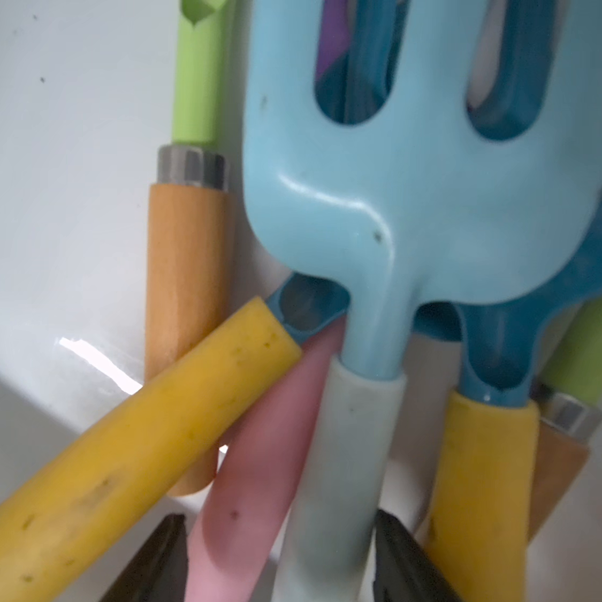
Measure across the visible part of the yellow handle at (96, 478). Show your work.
Actual size ≈ 2.1 cm
Opposite edges: (68, 446), (134, 523)
Apparent size = √((134 - 68)² + (523 - 446)²) = 101 px
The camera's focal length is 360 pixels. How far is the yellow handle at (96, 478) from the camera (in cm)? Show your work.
Depth = focal length × actual size / apparent size = 360 × 2.1 / 101 = 7.5 cm
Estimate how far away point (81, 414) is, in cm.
12.3
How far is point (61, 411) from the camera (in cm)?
12.3
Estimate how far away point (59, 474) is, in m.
0.08
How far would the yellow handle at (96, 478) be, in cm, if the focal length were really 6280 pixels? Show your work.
Depth = focal length × actual size / apparent size = 6280 × 2.1 / 101 = 130.6 cm
